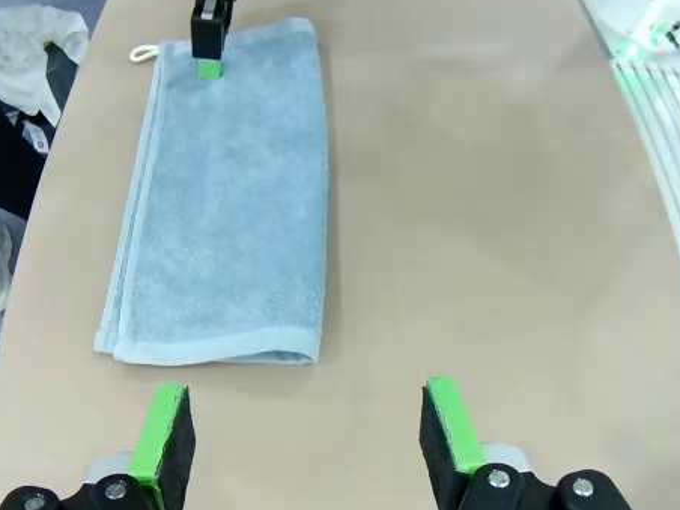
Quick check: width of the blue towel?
6.9 inches
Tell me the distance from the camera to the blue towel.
17.0 inches
